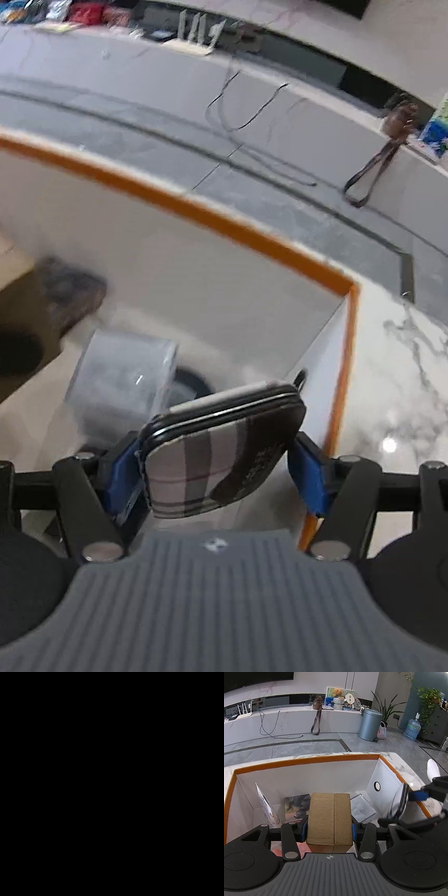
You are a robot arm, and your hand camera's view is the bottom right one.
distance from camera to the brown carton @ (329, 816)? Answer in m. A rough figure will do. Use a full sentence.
Looking through the camera, the brown carton @ (329, 816) is about 0.12 m away.

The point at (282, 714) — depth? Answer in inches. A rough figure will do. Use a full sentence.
Along the camera's viewing axis, the point at (282, 714) is 48 in out.

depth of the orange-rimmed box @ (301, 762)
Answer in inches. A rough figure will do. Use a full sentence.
Looking through the camera, the orange-rimmed box @ (301, 762) is about 8 in away.

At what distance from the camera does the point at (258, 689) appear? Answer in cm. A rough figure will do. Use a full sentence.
Seen from the camera, the point at (258, 689) lies at a depth of 103 cm.

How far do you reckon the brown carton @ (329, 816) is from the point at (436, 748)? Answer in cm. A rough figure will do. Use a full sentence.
Going straight from the brown carton @ (329, 816) to the point at (436, 748) covers 339 cm.

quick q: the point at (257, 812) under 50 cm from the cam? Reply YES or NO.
YES.

